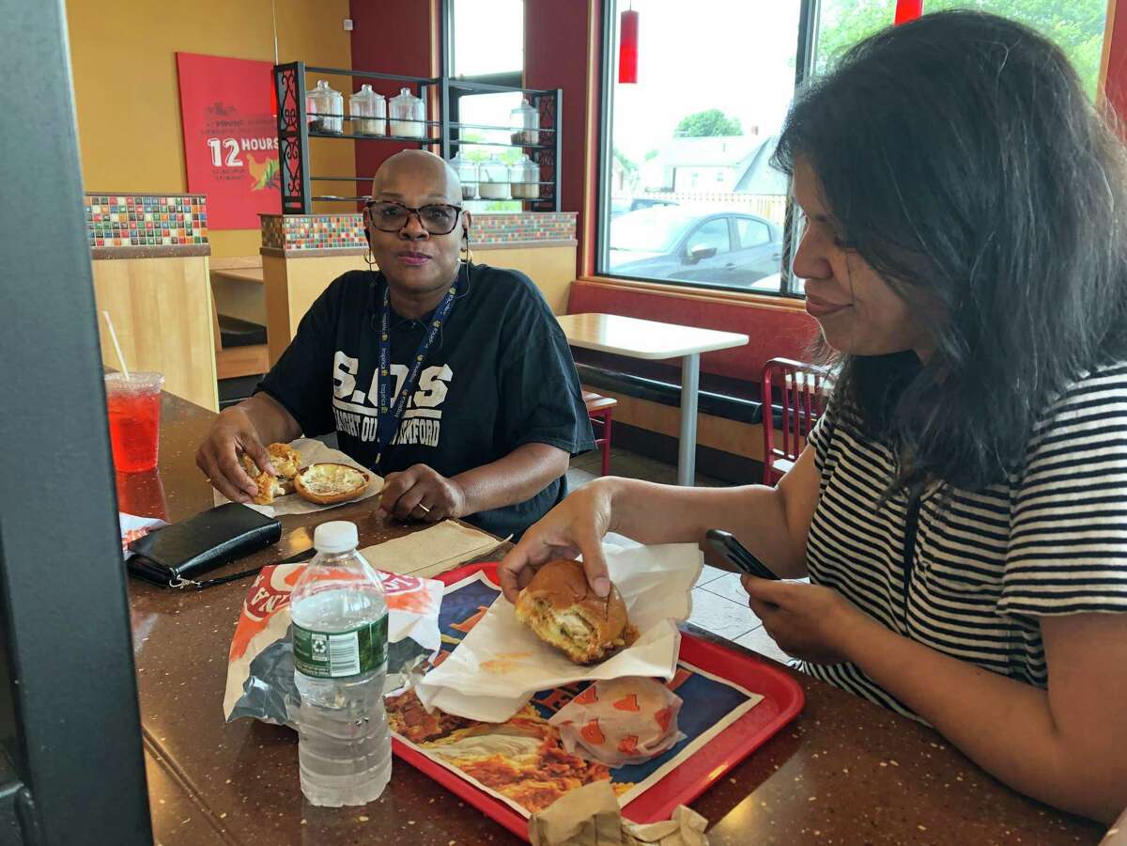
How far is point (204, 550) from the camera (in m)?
1.30
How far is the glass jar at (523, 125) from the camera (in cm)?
576.6
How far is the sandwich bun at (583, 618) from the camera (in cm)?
103.9
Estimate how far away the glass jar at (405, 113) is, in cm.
547.7
